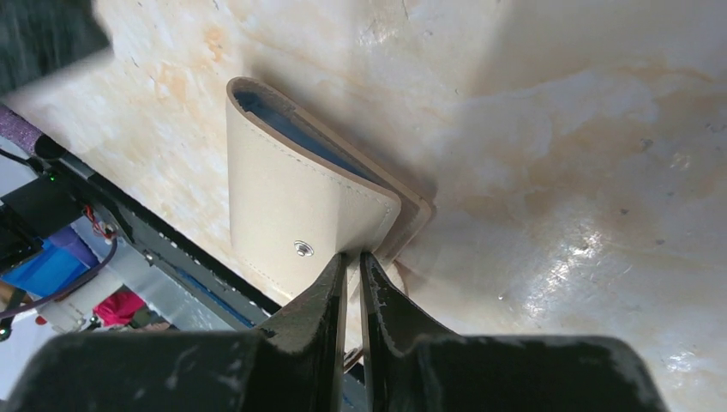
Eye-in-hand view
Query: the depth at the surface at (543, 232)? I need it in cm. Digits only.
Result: 10.2
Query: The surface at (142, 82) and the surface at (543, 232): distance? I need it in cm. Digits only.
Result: 19.5
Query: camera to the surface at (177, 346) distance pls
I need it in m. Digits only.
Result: 0.033
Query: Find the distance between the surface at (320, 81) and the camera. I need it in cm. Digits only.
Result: 11.5
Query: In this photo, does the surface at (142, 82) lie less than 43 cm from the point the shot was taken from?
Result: Yes.
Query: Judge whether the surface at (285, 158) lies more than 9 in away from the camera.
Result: No.
